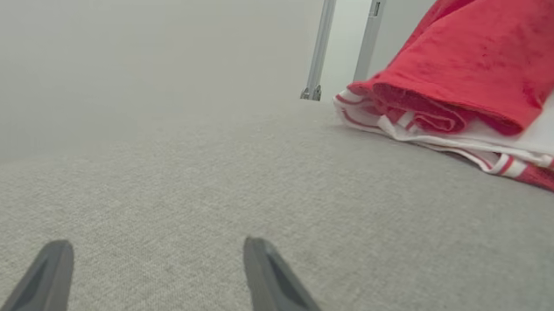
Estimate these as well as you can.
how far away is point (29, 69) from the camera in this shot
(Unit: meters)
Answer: 0.530
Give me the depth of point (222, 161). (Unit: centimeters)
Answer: 31.9
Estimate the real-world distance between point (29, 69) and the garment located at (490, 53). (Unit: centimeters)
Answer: 50.4
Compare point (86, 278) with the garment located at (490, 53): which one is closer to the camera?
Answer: point (86, 278)
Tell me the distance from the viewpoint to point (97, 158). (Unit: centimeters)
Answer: 29.8
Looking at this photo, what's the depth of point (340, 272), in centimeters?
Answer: 20.1
